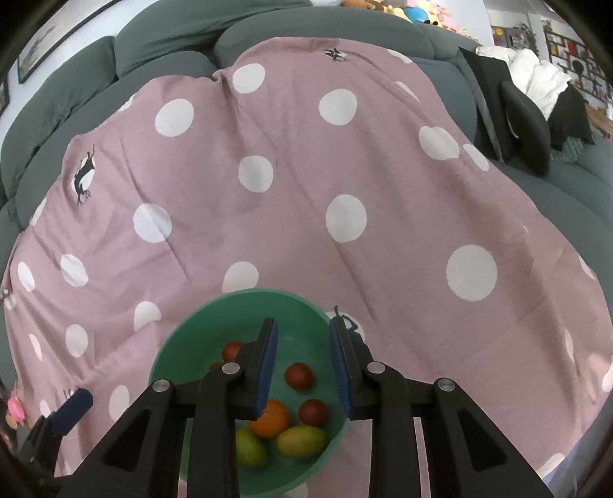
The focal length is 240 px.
Question: Distance from camera: which is greater, the point at column 335, row 438 or the point at column 469, row 155?
Answer: The point at column 469, row 155.

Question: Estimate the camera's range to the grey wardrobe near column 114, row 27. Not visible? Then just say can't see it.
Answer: can't see it

